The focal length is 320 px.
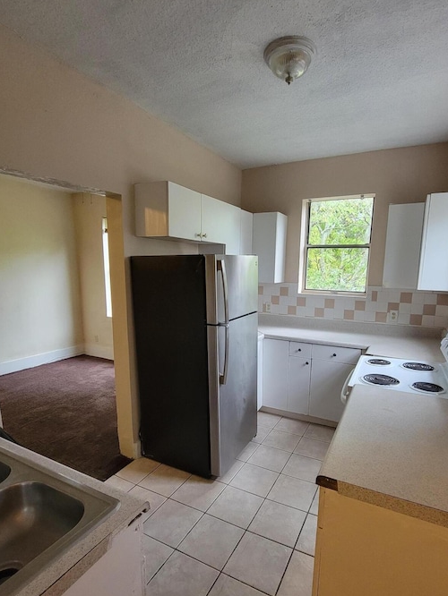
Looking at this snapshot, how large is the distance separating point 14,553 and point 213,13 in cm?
206

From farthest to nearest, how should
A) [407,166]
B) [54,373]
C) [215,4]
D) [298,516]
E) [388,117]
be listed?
[54,373]
[407,166]
[388,117]
[298,516]
[215,4]

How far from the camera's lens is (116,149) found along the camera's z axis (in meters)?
2.19

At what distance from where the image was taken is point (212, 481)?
2.15m

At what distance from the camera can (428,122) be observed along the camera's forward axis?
7.46 ft

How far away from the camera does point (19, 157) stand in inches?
66.7

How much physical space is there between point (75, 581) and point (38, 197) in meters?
5.06

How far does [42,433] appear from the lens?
283cm

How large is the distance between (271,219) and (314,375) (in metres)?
1.56

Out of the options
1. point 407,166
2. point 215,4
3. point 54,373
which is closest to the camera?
point 215,4

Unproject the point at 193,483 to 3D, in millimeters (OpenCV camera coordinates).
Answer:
(-201, 1297, 2142)

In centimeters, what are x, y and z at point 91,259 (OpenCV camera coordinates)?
(-198, -55, 511)

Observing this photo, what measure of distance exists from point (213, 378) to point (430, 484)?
1.36 m

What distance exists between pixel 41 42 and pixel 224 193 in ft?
6.11

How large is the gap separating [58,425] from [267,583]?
2322 millimetres

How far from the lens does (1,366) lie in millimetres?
4380

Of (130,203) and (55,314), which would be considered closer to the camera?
(130,203)

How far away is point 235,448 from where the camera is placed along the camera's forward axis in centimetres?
231

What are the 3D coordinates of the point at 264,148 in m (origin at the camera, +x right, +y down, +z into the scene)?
(0.38, -1.32, 2.95)

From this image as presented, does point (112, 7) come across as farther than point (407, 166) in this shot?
No

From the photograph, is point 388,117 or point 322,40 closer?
point 322,40

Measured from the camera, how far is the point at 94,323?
5.23 meters

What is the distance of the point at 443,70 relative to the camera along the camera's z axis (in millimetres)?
1687
